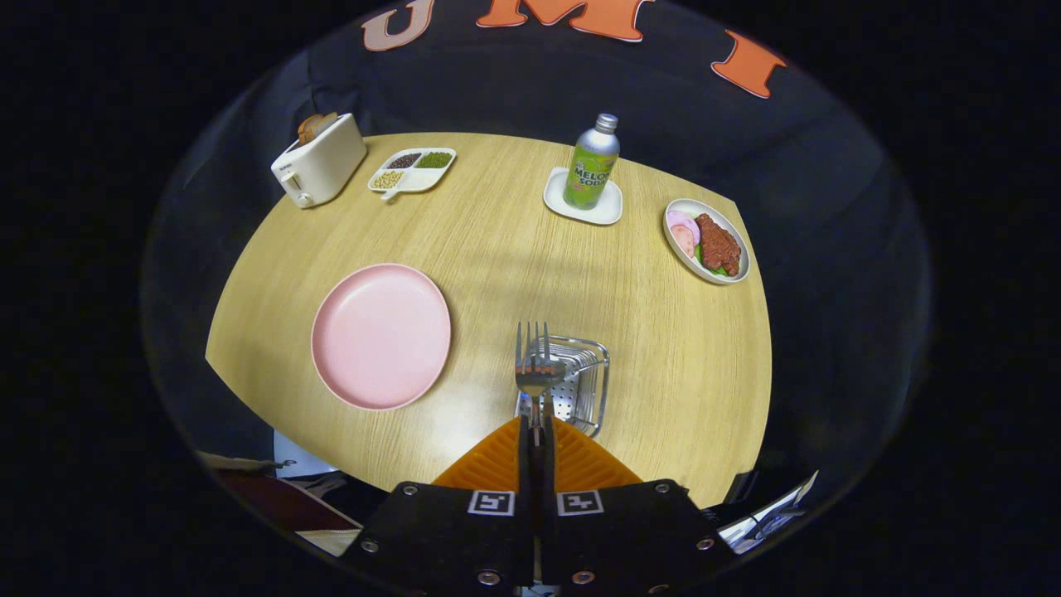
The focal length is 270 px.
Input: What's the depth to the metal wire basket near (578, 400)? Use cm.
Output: 29.7
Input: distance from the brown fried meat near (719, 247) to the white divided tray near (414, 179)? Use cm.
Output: 55.5
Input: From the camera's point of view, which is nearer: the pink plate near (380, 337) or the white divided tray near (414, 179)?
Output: pink plate
